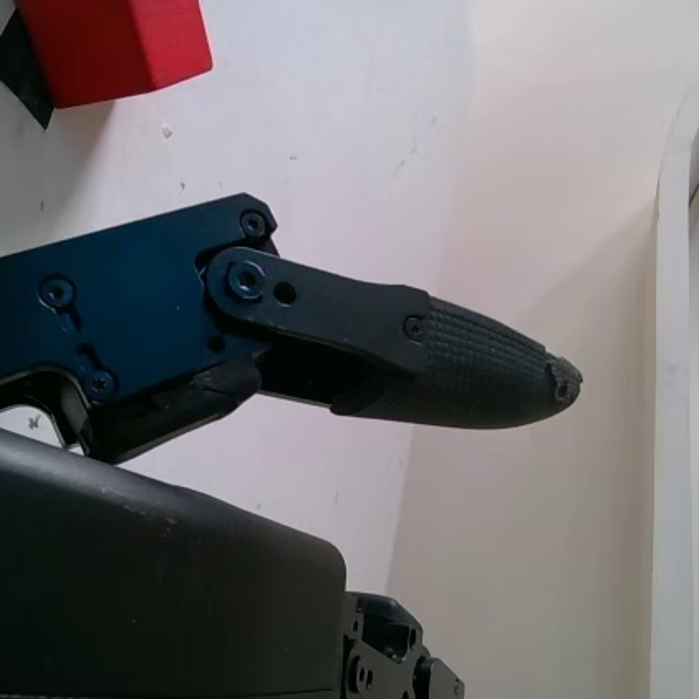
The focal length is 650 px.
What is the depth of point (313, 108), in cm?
44.1
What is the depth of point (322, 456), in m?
0.488
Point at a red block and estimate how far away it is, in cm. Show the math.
Position in the image: (106, 45)
Edges: (35, 48), (202, 19)
Size in the image = √((202 - 35)² + (48 - 19)²) = 169 px
True size ≈ 6.1 cm
Distance from the camera = focal length × true size / size in the image = 650 × 6.1 / 169 = 23.5 cm
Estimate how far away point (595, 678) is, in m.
0.649
